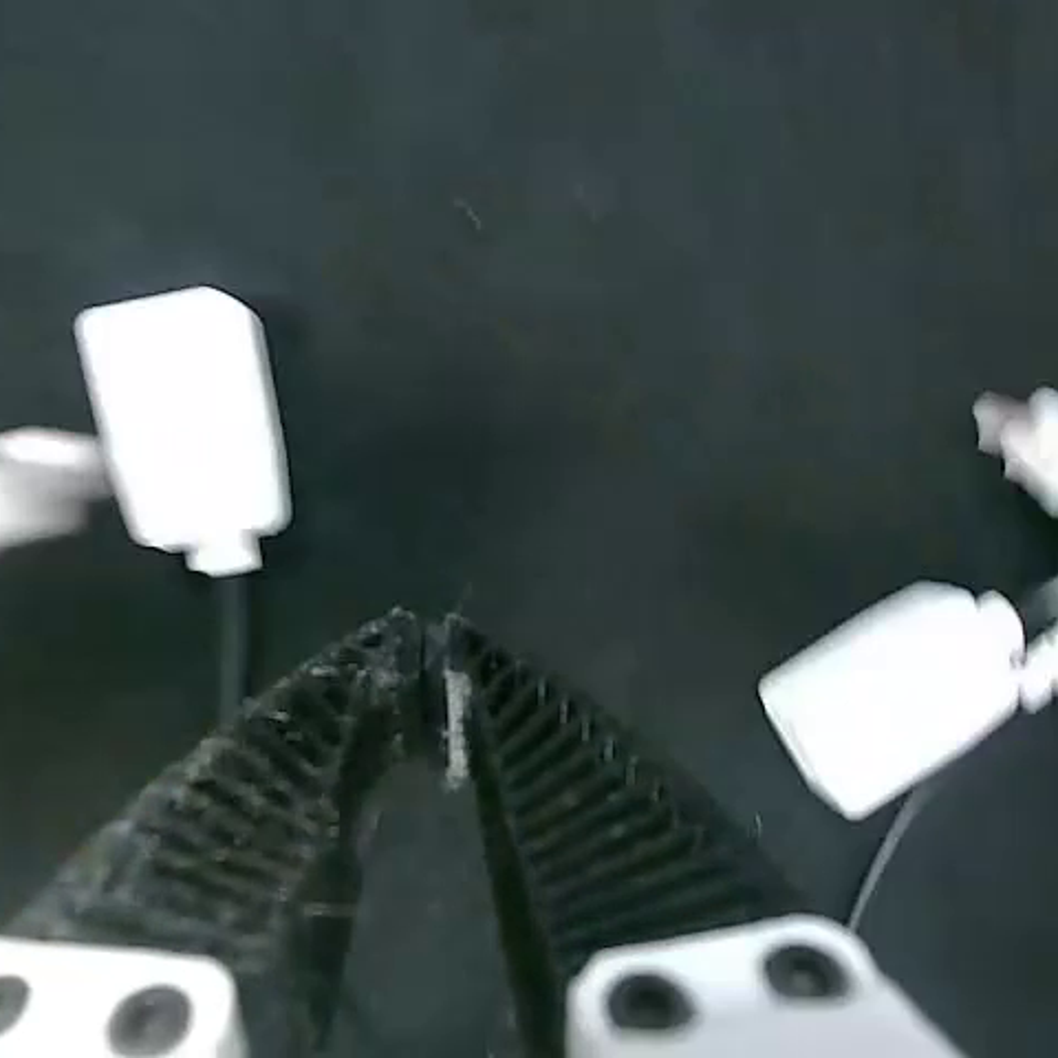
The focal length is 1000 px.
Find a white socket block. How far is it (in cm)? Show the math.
Pixel: (186, 422)
Endpoints: (161, 293), (218, 574)
Size in the image = √((218 − 161)² + (574 − 293)²) = 287 px
True size ≈ 5.9 cm
Distance = focal length × true size / size in the image = 1000 × 5.9 / 287 = 20.6 cm
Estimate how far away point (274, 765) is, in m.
0.100
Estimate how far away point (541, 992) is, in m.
0.082
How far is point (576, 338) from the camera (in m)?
0.224
